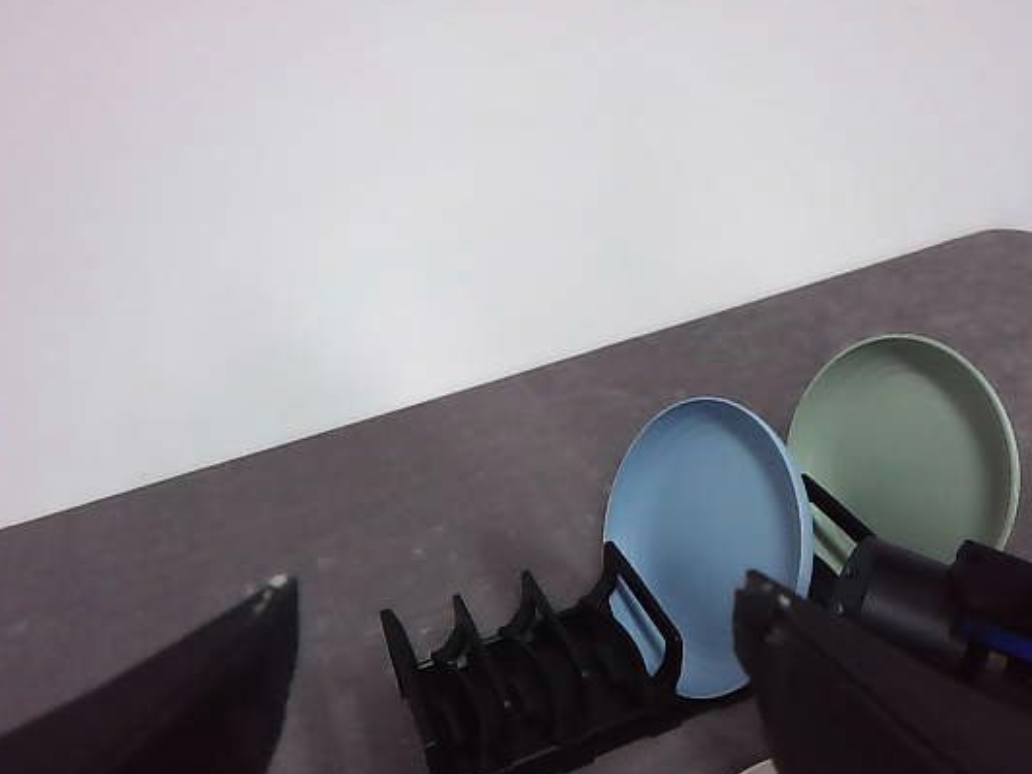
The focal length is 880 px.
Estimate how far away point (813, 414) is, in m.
0.69
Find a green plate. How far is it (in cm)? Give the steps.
Position in the image: (903, 429)
Edges: (827, 365), (1011, 524)
Size in the image = sqrt((1011 - 827)**2 + (524 - 365)**2) = 243 px
True size ~ 17.8 cm
Distance from the camera = focal length * true size / size in the image = 880 * 17.8 / 243 = 64.5 cm
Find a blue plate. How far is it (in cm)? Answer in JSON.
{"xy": [709, 507], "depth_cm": 61.8}
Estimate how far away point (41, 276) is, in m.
0.76
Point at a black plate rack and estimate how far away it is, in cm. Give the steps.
Position in the image: (515, 707)
Edges: (521, 598), (590, 761)
Size in the image = sqrt((590 - 521)**2 + (761 - 598)**2) = 177 px
True size ~ 12.2 cm
Distance from the camera = focal length * true size / size in the image = 880 * 12.2 / 177 = 60.7 cm
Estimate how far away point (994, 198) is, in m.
1.11
